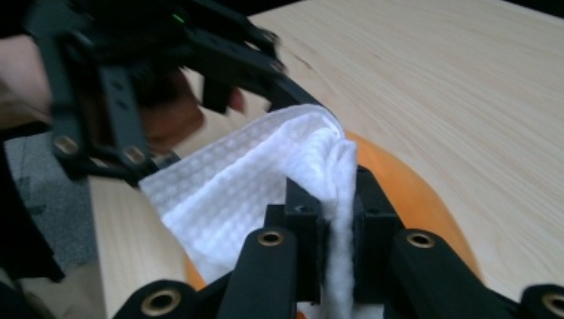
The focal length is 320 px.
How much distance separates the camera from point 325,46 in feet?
1.393

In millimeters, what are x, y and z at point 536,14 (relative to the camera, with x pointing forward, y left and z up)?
(428, -348, 199)

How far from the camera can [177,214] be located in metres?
0.099

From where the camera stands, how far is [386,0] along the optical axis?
20.11 inches

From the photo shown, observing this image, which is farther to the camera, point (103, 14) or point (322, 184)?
point (103, 14)

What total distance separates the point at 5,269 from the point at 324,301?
41.9 centimetres

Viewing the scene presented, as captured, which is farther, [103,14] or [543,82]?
[543,82]

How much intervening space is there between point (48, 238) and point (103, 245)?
1122mm

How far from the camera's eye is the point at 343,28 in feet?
1.496

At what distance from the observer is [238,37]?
18.7 centimetres

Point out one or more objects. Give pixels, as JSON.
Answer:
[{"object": "orange plush ball", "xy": [416, 201]}]

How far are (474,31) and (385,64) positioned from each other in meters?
0.142

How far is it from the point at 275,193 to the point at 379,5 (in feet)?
1.624

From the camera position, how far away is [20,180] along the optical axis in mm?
1354

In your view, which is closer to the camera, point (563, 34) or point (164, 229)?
point (164, 229)

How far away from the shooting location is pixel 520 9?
17.39 inches

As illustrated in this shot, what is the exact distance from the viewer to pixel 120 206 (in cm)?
27.0

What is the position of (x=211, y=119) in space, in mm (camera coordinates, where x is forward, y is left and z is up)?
(343, 74, 42)
